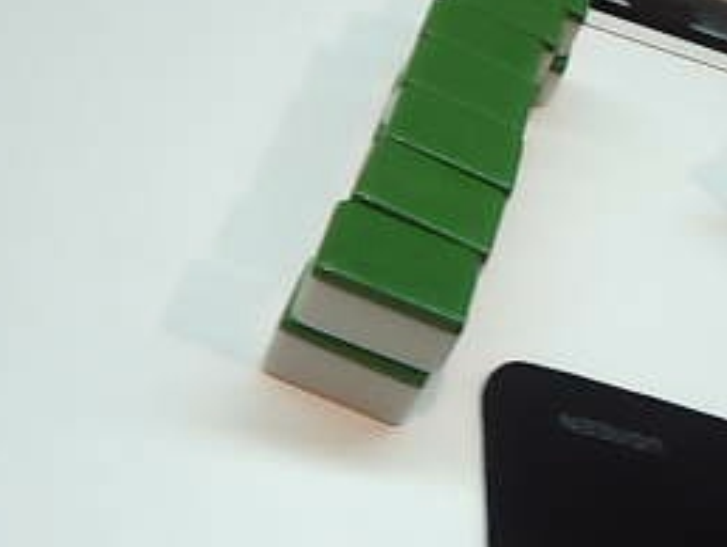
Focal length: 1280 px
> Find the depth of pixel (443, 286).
13.7 inches.
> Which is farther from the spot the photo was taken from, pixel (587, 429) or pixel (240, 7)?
Pixel (240, 7).
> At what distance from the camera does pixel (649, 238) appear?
19.0 inches.
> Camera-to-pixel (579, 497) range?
14.4 inches.
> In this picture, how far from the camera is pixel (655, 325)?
17.5 inches.
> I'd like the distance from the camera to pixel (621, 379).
16.4 inches.
